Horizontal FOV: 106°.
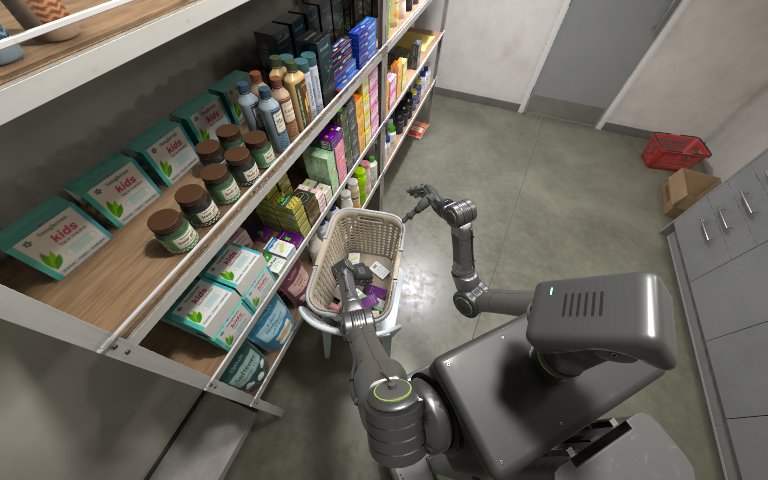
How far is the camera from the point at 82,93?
74.6 cm

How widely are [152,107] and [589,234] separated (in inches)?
111.52

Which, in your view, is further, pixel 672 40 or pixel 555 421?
pixel 672 40

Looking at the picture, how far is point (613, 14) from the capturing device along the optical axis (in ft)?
8.332

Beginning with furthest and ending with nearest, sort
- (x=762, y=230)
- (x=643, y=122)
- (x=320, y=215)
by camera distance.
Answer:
(x=643, y=122)
(x=762, y=230)
(x=320, y=215)

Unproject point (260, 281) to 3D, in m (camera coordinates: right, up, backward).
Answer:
(-0.423, -0.142, -1.004)

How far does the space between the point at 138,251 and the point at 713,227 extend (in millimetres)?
3016

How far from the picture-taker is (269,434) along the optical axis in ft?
5.085

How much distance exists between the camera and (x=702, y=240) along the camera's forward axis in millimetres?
1976

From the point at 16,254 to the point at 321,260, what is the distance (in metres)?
0.848

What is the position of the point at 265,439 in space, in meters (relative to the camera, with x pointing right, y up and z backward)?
(-0.621, -1.046, -1.537)

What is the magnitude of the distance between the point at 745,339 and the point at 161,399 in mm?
2909

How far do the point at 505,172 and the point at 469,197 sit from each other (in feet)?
1.724

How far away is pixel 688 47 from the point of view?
2.530m

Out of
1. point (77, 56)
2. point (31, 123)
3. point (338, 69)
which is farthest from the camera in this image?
point (338, 69)

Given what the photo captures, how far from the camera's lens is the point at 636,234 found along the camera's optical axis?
239.6 cm

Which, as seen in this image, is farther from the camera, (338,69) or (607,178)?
(607,178)

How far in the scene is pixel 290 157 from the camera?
0.934 m

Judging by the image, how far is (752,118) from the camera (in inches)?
101.16

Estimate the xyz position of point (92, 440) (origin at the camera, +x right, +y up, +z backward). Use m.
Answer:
(-1.056, -0.726, -1.062)

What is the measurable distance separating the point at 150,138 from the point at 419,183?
2144mm

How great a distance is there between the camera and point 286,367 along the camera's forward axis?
174.4cm

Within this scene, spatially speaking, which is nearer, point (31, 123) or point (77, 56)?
point (77, 56)
